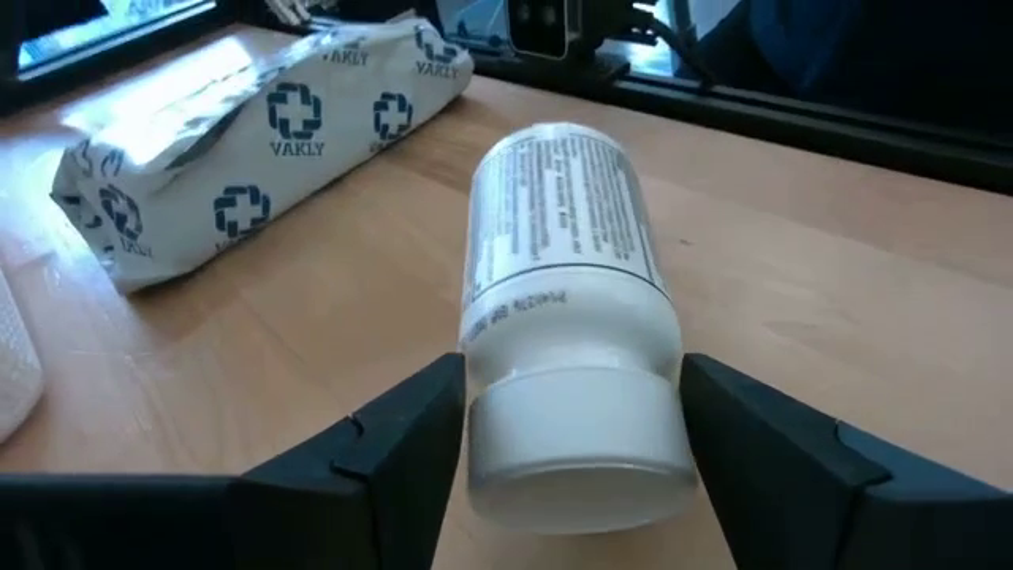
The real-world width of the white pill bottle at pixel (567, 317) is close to 45 mm.
